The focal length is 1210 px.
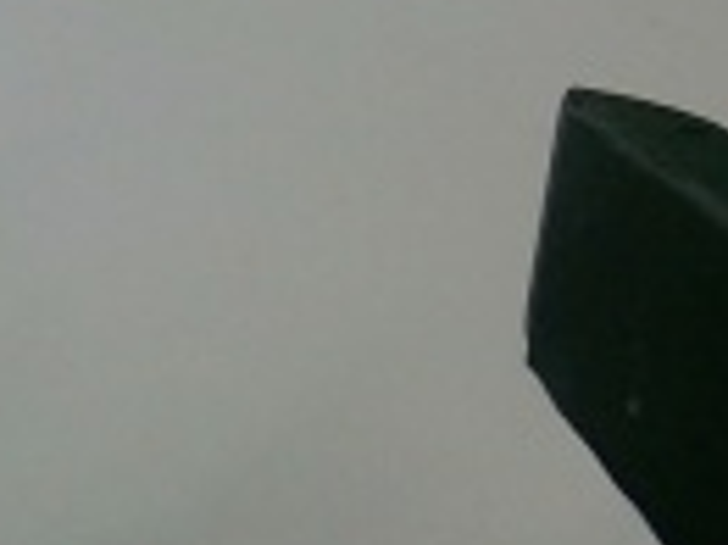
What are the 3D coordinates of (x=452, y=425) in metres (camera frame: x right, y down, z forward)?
(0.014, 0.026, 0.215)

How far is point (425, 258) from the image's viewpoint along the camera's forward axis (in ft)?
0.793

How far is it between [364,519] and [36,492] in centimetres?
5.2

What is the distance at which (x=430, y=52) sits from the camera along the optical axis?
289mm

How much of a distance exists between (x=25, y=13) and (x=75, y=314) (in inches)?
3.66

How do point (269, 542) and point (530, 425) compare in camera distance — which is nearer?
point (269, 542)

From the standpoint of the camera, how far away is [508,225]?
252mm

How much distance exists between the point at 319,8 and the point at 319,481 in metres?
0.135

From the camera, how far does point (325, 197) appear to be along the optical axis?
0.814 ft

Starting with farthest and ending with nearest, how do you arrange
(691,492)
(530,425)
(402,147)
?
1. (402,147)
2. (530,425)
3. (691,492)

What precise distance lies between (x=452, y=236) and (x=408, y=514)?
0.066 meters

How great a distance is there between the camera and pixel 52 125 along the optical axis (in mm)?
247

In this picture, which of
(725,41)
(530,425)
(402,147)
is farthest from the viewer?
(725,41)

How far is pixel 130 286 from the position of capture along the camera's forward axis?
22.1 cm

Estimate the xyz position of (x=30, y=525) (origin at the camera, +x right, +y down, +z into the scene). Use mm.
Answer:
(-52, 40, 183)

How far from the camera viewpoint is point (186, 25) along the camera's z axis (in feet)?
0.918

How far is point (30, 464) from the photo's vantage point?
0.625ft

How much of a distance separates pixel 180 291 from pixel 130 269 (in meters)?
0.011

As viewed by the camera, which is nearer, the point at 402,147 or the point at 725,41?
the point at 402,147

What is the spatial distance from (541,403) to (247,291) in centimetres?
5.5

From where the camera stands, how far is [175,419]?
0.203 meters

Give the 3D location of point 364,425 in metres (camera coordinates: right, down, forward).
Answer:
(-0.001, 0.026, 0.211)
